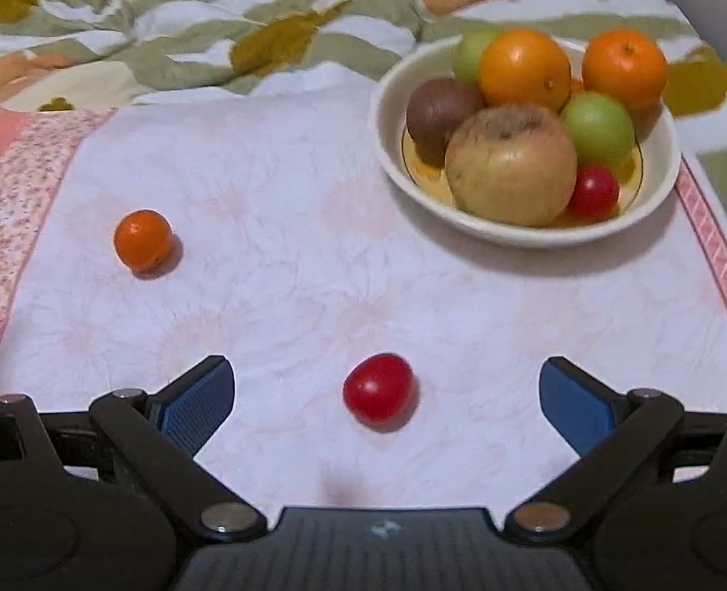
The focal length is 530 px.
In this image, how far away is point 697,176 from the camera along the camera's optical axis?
11.83 inches

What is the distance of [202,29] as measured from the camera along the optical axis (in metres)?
0.79

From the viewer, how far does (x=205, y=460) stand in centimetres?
25.1

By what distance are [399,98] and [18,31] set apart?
38.38 inches

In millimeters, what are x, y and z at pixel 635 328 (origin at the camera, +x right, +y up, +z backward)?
(145, -21, -260)

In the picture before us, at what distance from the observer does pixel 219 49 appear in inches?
29.91

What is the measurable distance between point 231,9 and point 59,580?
1.00 m

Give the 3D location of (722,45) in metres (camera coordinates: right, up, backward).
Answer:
(0.728, 0.486, -0.809)

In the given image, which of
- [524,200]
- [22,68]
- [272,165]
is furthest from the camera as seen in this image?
[22,68]

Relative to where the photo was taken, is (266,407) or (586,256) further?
(586,256)

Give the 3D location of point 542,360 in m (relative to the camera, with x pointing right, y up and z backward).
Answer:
(0.090, -0.034, -0.260)

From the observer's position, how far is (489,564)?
52mm

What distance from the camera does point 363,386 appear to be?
24.2cm

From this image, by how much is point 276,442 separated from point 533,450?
123 mm

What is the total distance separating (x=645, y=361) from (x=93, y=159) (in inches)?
16.51

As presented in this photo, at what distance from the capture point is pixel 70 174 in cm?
38.2

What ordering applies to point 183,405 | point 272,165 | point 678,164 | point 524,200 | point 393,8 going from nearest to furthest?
point 183,405 < point 524,200 < point 678,164 < point 272,165 < point 393,8

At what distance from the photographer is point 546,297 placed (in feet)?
0.91

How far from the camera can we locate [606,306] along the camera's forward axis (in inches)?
10.64

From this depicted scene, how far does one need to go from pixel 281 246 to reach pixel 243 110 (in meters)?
0.15

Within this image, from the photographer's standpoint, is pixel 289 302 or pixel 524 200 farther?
pixel 289 302

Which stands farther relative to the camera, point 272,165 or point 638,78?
point 272,165

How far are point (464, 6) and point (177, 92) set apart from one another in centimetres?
49.3
